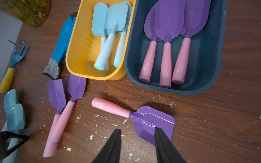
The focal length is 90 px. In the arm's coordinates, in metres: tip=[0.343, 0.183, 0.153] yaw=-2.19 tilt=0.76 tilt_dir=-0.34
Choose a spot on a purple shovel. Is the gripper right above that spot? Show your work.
Purple shovel: at (154, 121)
Going straight down, the gripper lands at: (149, 120)
Error right in the image ≈ 0.012 m
Error up in the image ≈ -0.001 m
Image right, in the arm's axes = (cos(yaw), sin(yaw)) = (cos(-2.19), sin(-2.19)) = (-0.580, -0.814)
Image up, in the arm's axes = (-sin(yaw), cos(yaw)) = (0.814, -0.580)
Move = error right × image right + error up × image up = 0.012 × (-0.580, -0.814) + (-0.001) × (0.814, -0.580) = (-0.008, -0.009) m
Target = tip + move = (0.343, 0.183) + (-0.008, -0.009) = (0.335, 0.174) m
Length of the move = √((-0.008)² + (-0.009)²) = 0.012 m
Lined up (within 0.02 m)? 0.012 < 0.02, so yes
